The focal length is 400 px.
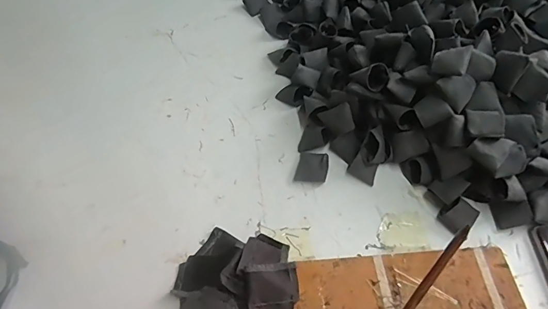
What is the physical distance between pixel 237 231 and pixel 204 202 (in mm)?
56

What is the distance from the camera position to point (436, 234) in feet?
1.486

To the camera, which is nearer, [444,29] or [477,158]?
[477,158]

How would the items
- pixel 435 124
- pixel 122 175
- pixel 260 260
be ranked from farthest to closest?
pixel 122 175
pixel 435 124
pixel 260 260

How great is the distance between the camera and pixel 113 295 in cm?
41.6

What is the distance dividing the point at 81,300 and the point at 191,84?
1.072ft

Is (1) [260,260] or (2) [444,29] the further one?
(2) [444,29]

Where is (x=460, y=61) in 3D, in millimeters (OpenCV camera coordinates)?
(211, -105, 452)

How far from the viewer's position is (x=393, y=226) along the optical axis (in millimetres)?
461

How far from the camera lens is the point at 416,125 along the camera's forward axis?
0.484 m

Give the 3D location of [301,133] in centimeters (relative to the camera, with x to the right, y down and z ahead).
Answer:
(3.7, -2.9, 54.6)

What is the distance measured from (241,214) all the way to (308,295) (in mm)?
124

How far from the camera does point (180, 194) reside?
48.9cm

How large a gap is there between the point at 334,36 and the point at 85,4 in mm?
469

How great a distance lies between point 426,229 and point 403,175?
0.247ft

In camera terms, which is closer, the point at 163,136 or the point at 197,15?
the point at 163,136

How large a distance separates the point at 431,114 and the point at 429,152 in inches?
1.78

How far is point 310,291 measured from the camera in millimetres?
404

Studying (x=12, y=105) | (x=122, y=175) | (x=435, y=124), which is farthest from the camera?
(x=12, y=105)

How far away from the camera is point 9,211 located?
0.468 metres

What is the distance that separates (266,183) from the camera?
1.628 ft

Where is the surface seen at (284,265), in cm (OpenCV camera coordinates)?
(1.1, 11.2, 40.3)

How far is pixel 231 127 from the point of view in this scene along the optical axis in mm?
553
